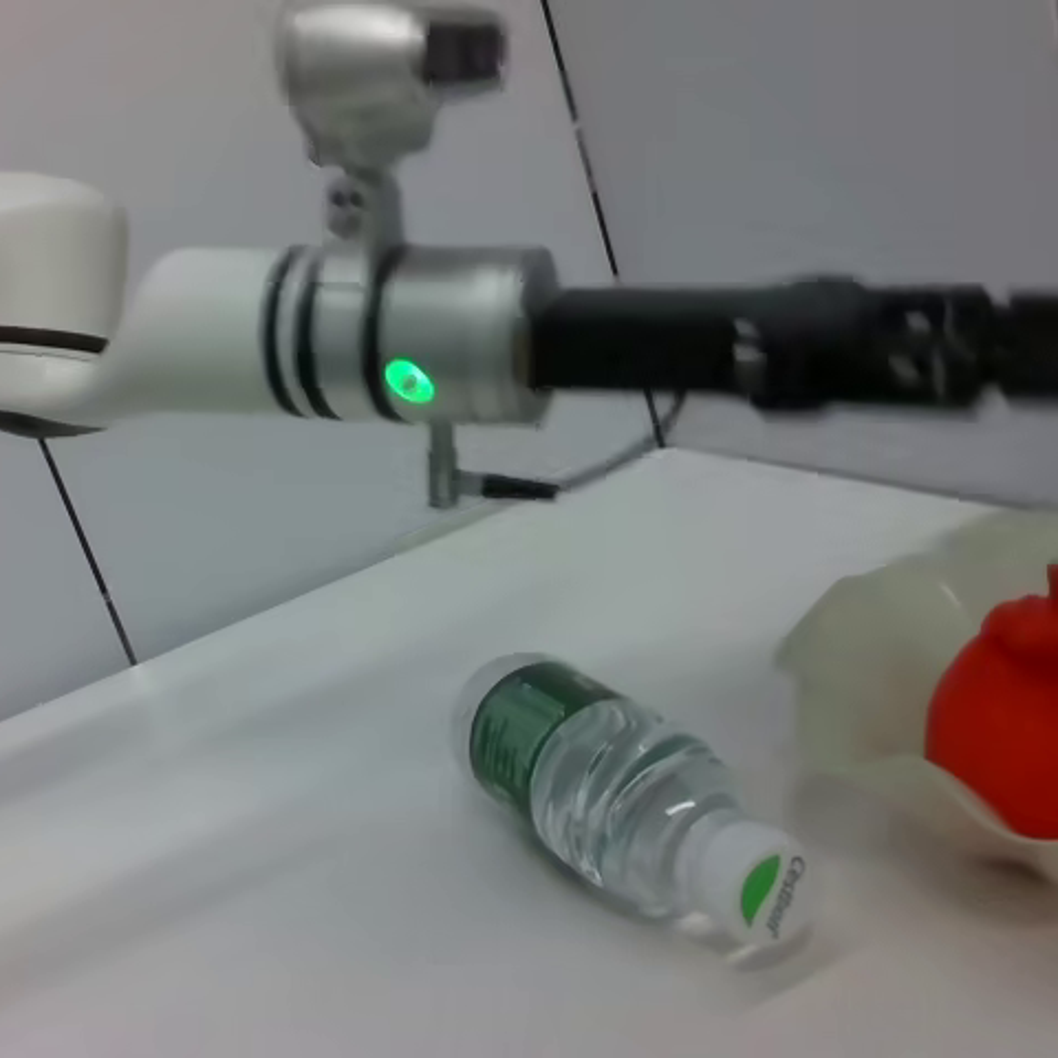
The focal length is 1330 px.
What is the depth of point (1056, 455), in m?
0.619
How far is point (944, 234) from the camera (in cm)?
63.0
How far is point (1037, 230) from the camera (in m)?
0.580
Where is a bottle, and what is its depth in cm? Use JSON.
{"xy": [627, 799], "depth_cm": 42.0}
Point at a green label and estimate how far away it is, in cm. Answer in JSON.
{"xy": [519, 715], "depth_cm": 47.9}
